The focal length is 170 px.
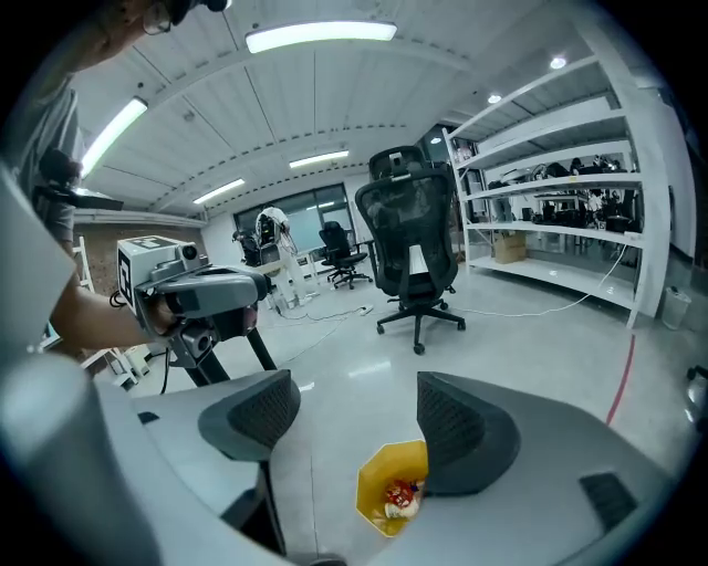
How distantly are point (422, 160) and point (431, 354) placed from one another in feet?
3.780

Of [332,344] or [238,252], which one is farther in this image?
[238,252]

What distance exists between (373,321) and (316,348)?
23.00 inches

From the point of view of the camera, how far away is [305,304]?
2.530 meters

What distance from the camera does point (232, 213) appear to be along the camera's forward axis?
12.274 ft

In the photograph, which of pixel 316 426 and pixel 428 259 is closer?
pixel 316 426

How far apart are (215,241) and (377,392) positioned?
508.3 centimetres

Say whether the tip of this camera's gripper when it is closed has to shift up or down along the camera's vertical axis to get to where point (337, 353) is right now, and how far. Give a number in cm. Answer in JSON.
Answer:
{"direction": "down", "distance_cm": 44.3}

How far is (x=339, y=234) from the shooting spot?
2.970m

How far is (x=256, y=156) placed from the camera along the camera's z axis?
237.0 cm

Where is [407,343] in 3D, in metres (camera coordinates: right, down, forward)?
(0.404, 0.393, 1.158)

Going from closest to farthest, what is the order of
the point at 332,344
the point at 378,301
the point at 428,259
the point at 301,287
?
1. the point at 428,259
2. the point at 332,344
3. the point at 378,301
4. the point at 301,287

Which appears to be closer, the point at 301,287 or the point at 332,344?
the point at 332,344

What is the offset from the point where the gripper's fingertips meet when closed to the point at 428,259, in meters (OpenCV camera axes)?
(0.447, -0.229, 0.798)

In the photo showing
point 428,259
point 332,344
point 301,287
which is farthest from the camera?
point 301,287

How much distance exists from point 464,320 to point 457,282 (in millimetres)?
1079

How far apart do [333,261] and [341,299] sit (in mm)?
783

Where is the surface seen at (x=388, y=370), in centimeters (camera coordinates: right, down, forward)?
(22.6, 50.5, 96.6)

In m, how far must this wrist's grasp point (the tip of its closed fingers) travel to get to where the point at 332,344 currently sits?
1.354

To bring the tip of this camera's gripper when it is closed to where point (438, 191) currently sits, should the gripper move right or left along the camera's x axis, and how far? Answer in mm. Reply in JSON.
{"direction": "right", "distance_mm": 469}

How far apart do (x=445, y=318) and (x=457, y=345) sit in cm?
21.6

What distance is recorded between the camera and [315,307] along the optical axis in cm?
229.5

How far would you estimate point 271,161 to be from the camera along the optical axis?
2.706 meters

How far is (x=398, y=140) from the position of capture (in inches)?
115.49

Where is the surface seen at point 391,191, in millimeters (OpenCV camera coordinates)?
(209, -530, 814)

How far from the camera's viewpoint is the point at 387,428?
2.044ft

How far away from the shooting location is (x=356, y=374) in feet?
3.288
